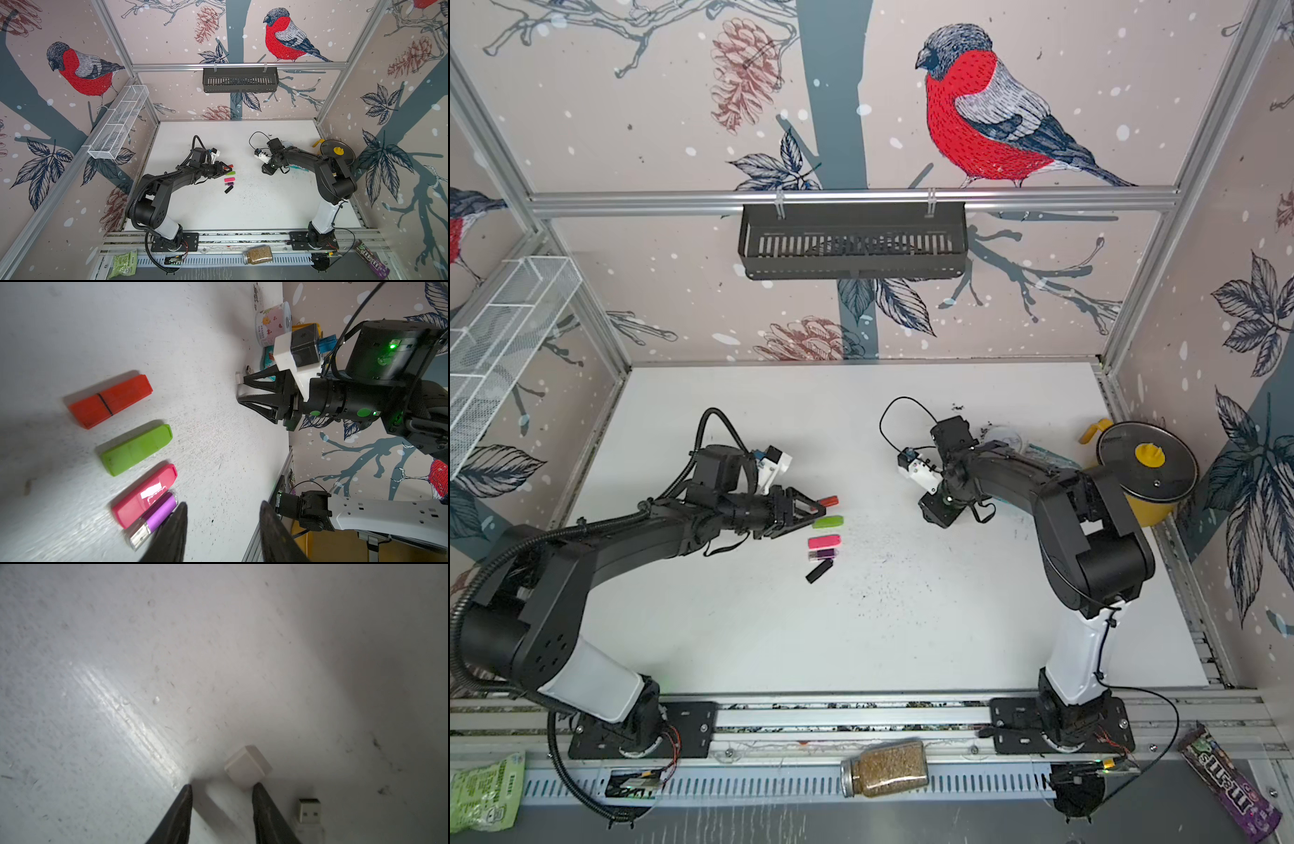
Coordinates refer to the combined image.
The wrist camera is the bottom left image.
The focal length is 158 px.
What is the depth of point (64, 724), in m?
0.09
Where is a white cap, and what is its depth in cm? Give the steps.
Position in the image: (247, 767)
Edges: (230, 779), (262, 755)
Apparent size = √((262 - 230)² + (779 - 755)²) = 40 px
Real size ≈ 2.3 cm
Distance from the camera = focal length × real size / apparent size = 158 × 2.3 / 40 = 9.1 cm
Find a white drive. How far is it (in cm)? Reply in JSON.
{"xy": [309, 809], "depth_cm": 9.3}
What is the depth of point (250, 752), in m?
0.09
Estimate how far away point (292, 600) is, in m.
0.08
